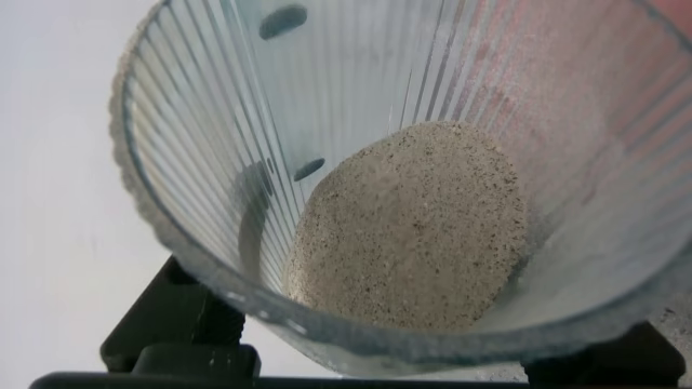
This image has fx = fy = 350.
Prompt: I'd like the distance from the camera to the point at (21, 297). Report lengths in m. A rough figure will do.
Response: Approx. 0.26m.

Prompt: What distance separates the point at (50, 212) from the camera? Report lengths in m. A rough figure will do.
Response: Approx. 0.27m.

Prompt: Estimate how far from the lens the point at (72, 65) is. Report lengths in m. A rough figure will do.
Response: Approx. 0.28m.

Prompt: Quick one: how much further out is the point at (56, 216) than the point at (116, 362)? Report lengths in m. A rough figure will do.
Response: Approx. 0.20m.

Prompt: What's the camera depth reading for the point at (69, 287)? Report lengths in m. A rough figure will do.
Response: Approx. 0.26m.

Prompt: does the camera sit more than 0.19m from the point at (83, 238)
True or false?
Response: True.

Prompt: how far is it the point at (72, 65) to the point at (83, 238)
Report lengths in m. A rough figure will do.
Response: Approx. 0.14m.

